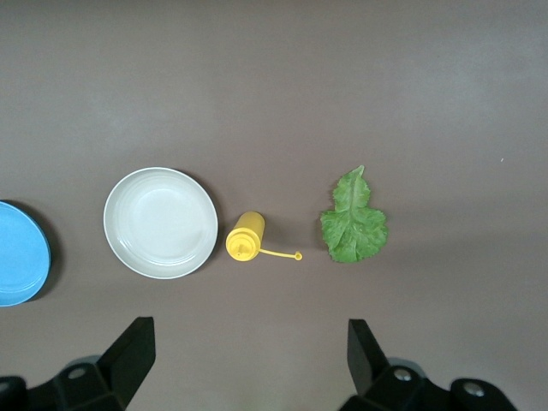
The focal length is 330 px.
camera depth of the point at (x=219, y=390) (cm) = 65.3
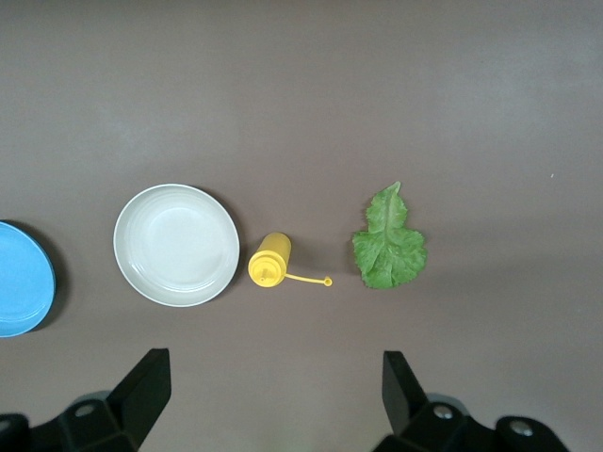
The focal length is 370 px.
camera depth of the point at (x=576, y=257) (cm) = 59.0
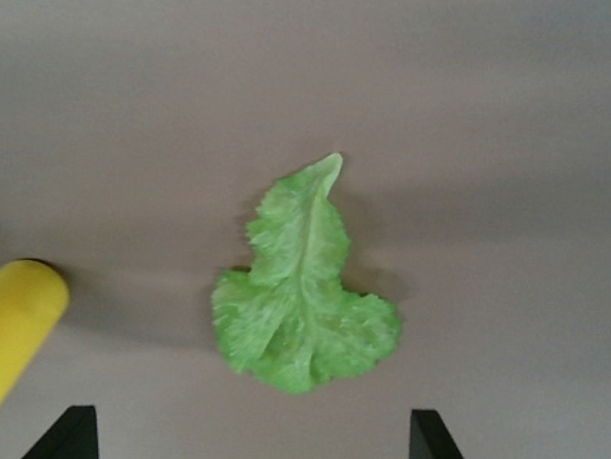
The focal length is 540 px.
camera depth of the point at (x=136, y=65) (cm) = 28.3
